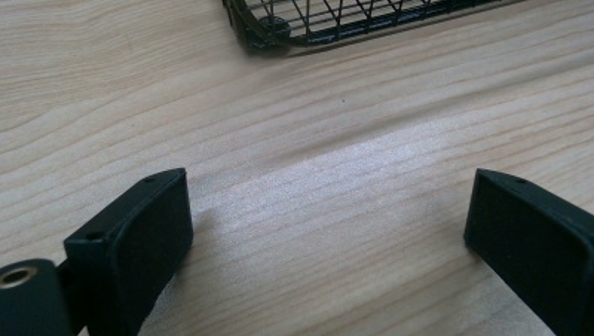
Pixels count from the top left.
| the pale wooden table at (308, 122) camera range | 12.1 centimetres |
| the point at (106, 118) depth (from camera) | 12.1 centimetres |
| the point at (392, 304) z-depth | 9.2 centimetres |
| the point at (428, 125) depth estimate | 12.0 centimetres |
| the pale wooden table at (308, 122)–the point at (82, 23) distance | 11.5 centimetres |
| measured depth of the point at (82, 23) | 14.5 centimetres |
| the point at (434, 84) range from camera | 12.9 centimetres |
